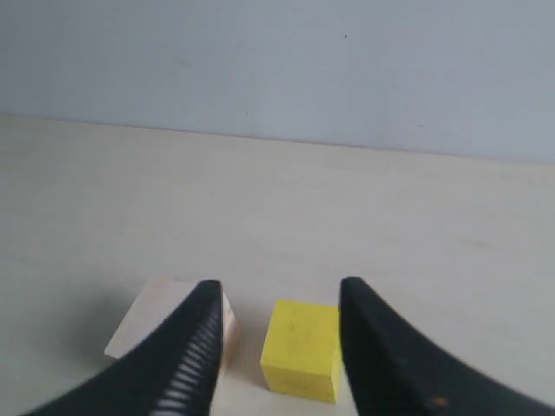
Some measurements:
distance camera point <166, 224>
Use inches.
The camera is 22.5 in from point <166, 224>.
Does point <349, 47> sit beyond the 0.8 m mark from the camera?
nope
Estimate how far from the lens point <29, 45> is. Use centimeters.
About 69.6 cm from the camera.
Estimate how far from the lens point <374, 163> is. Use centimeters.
Looks like 58.9 cm.
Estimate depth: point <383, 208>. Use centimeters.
About 52.9 cm from the camera.
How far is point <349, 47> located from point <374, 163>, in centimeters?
Best guess: 16.1 cm.
